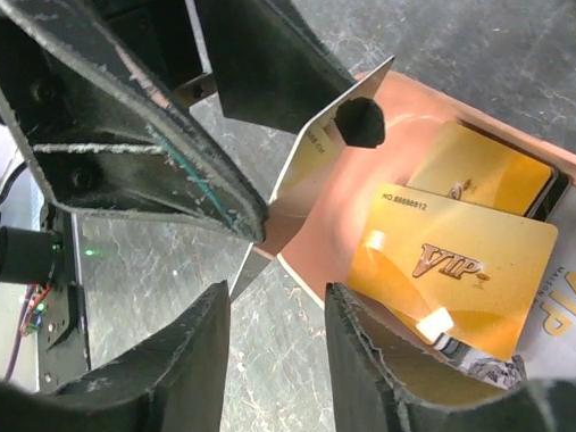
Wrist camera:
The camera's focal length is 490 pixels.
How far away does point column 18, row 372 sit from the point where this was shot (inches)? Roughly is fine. about 24 in
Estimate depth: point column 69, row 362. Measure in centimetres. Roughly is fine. about 49 cm
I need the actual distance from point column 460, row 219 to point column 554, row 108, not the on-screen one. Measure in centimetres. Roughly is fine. about 6 cm
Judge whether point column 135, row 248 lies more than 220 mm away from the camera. yes
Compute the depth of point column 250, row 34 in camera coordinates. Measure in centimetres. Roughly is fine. about 17 cm
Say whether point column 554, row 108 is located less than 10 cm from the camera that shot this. no
